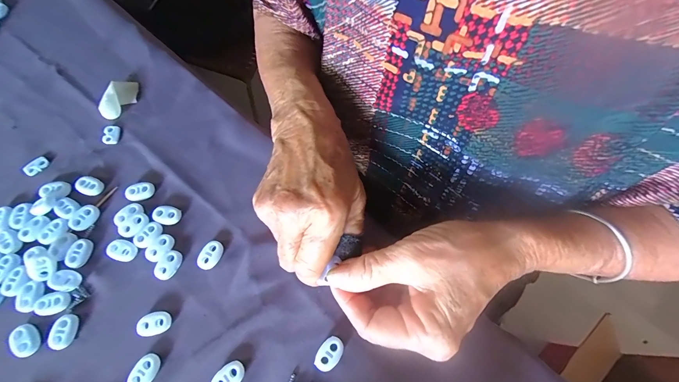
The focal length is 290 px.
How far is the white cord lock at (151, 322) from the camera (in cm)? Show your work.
Edges: (135, 328), (172, 319)
Physical span ≈ 2.7 cm
Span in pixels = √((172 - 135)² + (328 - 319)²) = 38 px
Depth = focal length × physical span / span in pixels = 290 × 2.7 / 38 = 20.6 cm
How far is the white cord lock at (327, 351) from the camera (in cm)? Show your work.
Edges: (338, 337), (320, 370)
Physical span ≈ 2.7 cm
Span in pixels = √((338 - 320)² + (370 - 337)²) = 38 px
Depth = focal length × physical span / span in pixels = 290 × 2.7 / 38 = 20.6 cm
